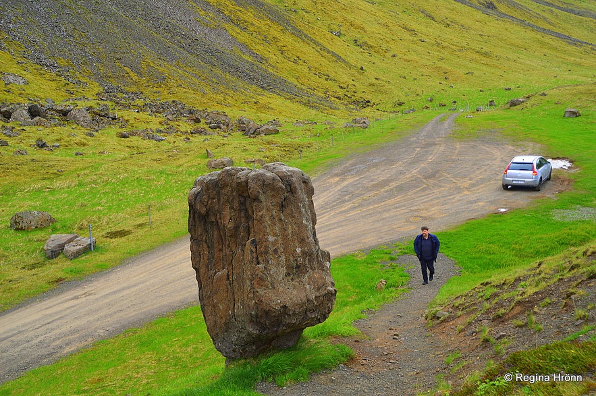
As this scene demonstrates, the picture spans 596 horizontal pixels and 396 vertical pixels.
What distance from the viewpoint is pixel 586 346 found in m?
7.50

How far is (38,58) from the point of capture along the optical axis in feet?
261

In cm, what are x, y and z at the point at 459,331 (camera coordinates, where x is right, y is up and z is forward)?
(424, -350, 1157)

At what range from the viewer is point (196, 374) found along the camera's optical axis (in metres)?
12.9

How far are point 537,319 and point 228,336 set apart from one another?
7.51m

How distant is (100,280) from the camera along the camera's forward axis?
24391 mm

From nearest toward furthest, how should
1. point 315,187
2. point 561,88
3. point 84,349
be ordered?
point 84,349 → point 315,187 → point 561,88

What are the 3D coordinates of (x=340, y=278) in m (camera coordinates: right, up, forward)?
(1.86, -3.52, 19.34)

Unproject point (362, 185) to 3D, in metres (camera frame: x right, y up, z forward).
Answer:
(5.45, 1.08, 37.16)

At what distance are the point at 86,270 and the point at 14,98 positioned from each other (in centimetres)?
5296

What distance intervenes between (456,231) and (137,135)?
49.2 meters

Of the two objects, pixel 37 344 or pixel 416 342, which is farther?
pixel 37 344

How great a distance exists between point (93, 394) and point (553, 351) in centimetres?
1258

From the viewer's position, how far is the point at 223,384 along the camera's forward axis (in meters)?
10.2

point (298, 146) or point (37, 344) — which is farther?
point (298, 146)

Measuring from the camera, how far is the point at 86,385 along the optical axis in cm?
1413

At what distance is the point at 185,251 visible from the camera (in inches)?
1060

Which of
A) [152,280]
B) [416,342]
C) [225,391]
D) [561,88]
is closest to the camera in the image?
[225,391]

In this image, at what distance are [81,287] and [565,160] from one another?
37.6m

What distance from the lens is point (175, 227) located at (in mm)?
31438

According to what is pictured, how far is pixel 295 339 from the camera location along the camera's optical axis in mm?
11508

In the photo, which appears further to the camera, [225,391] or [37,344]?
[37,344]

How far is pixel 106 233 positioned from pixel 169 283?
11.3 m
